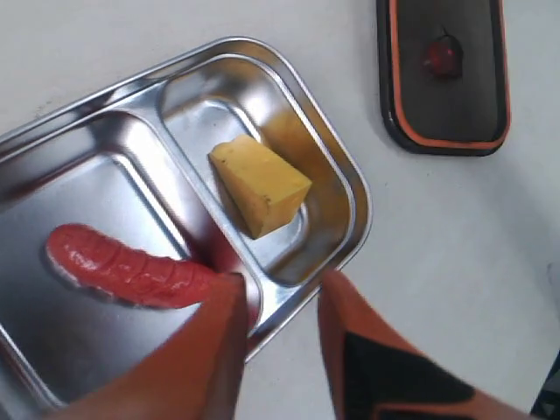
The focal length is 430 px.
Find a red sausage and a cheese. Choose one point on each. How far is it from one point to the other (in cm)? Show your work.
Red sausage: at (88, 257), depth ~ 22.5 cm
Cheese: at (267, 188), depth ~ 26.7 cm
Difference in the image plane ~ 9.8 cm
Depth difference = 26.7 - 22.5 = 4.2 cm
Distance = sqrt(difference in the image plane**2 + depth difference**2) = sqrt(9.8**2 + 4.2**2) = 10.7 cm
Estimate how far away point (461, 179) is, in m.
0.406
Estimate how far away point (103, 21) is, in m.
0.288
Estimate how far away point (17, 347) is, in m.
0.222
